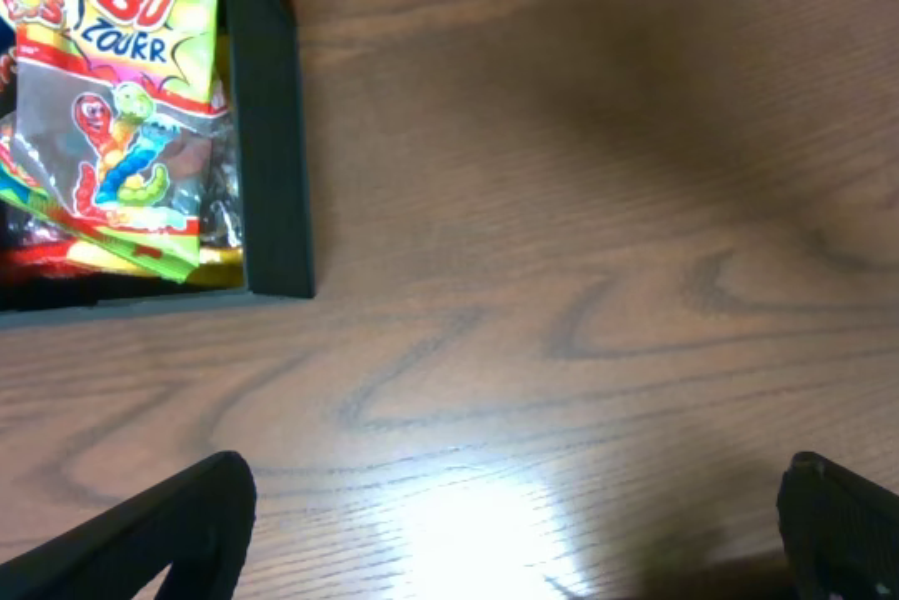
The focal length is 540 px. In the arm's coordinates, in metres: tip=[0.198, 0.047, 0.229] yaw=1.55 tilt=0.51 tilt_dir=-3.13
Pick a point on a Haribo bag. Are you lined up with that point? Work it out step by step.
Haribo bag: pixel (122, 105)
Spot straight below the gripper: (525, 384)
Offset right in the picture ≈ -0.195 m
Offset up in the picture ≈ 0.140 m
Picture right, in the arm's axes = (cos(yaw), sin(yaw)) = (cos(1.55), sin(1.55)) = (0.021, 1.000)
Picture up, in the arm's axes = (-sin(yaw), cos(yaw)) = (-1.000, 0.021)
Move = offset right · picture right + offset up · picture up = -0.195 · (0.021, 1.000) + 0.140 · (-1.000, 0.021) = (-0.144, -0.192) m
Goal = tip + move = (0.198, 0.047) + (-0.144, -0.192) = (0.054, -0.145) m
Length of the move = √((-0.144)² + (-0.192)²) = 0.240 m
Lined up (within 0.02 m)? 0.240 ≥ 0.02, so no
